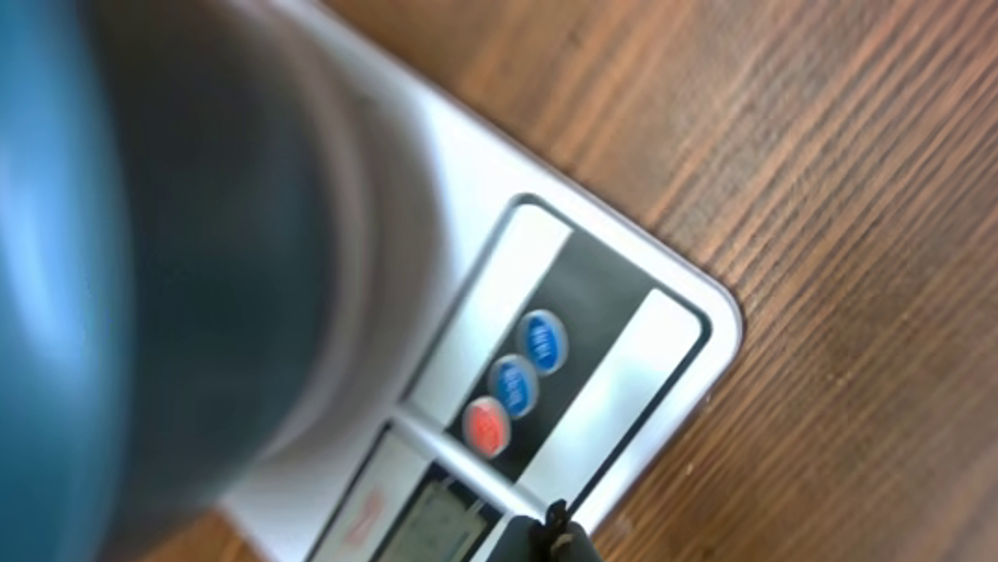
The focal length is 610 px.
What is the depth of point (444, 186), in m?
0.151
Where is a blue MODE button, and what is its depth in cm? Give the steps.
Pixel: (540, 327)
Edge pixels: (525, 315), (562, 364)
Span in the image = sqrt((562 - 525)**2 + (364 - 315)**2) = 61 px
True span ~ 1.5 cm
Distance from the camera = focal length * true span / span in the image = 610 * 1.5 / 61 = 15.0 cm
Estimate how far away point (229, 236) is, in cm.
10.4
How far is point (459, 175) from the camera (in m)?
0.149
